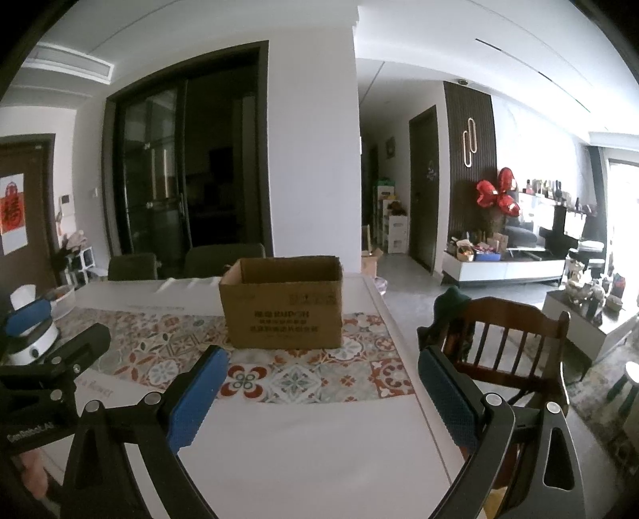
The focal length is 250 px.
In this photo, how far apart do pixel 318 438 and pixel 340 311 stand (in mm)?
227

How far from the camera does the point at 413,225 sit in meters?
3.377

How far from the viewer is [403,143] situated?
3350 mm

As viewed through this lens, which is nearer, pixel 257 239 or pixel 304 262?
pixel 304 262

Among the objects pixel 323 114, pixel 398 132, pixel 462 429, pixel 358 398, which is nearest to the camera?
pixel 462 429

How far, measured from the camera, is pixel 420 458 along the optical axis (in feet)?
0.766

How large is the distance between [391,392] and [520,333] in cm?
198.4

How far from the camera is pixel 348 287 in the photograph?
76.4 cm

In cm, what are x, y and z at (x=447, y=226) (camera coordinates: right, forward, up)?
(132.9, 236.2, 51.3)

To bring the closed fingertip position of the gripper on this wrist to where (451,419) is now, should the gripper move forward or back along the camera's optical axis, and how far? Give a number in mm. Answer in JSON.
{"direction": "back", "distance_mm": 58}

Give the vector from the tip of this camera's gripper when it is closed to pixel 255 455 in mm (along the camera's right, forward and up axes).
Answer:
(-91, 121, -201)

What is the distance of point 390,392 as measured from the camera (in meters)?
0.357

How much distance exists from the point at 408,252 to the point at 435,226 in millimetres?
1007

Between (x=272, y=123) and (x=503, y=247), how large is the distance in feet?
8.117

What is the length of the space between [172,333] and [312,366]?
1.215 ft

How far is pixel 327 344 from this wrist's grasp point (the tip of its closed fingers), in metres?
0.359

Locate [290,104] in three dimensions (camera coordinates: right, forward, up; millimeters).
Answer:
(-208, 1293, 1088)

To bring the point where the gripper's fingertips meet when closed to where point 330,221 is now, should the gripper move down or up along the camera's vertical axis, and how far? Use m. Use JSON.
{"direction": "up", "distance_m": 0.385}

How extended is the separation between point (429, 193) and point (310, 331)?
9.563 ft

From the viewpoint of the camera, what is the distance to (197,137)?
146.3 centimetres

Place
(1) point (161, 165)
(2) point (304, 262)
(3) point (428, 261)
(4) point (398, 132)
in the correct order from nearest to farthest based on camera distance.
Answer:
(2) point (304, 262), (1) point (161, 165), (3) point (428, 261), (4) point (398, 132)

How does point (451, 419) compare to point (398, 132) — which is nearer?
point (451, 419)

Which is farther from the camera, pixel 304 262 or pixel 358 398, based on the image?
pixel 304 262

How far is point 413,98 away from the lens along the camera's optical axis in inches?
95.46

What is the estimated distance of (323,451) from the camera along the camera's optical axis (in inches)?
10.31

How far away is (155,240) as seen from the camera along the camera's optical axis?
1690 mm

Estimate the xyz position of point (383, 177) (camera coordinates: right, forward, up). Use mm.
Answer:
(1142, 4361, 1874)
